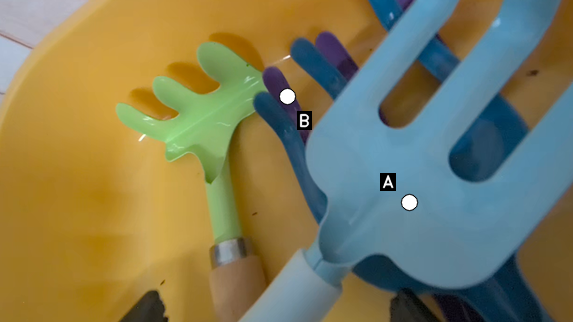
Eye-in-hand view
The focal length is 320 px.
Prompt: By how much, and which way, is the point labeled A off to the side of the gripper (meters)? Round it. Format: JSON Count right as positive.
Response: {"right_m": 0.04}

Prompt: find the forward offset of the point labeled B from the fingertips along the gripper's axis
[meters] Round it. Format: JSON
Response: {"value_m": 0.06}

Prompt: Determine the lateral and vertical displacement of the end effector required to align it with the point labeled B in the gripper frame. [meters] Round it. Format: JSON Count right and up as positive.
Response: {"right_m": 0.00, "up_m": 0.04}

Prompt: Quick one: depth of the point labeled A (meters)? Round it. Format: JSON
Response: {"value_m": 0.09}

